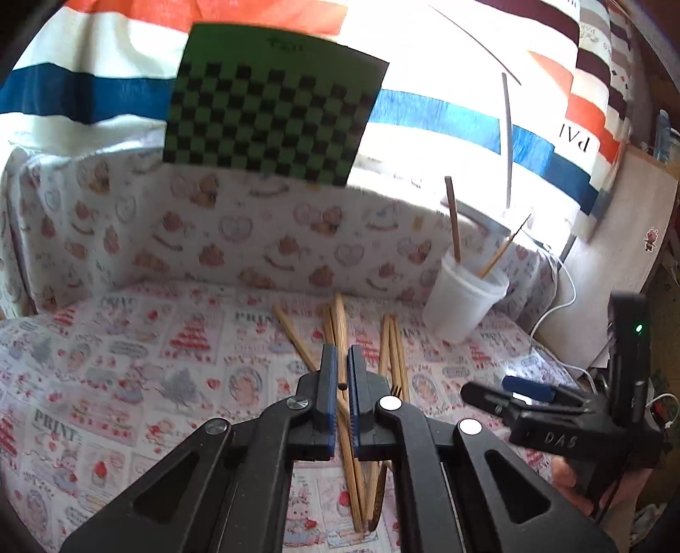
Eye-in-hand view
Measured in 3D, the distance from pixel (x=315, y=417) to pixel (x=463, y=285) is 10.0 inches.
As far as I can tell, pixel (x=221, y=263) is 10.6 inches from the camera.
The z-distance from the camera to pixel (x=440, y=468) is 1.9 inches.
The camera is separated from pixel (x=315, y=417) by 2.9 inches.
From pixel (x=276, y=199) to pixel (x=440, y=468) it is 9.8 inches.
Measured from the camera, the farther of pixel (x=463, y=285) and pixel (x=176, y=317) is pixel (x=463, y=285).
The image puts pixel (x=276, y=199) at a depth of 9.6 inches.
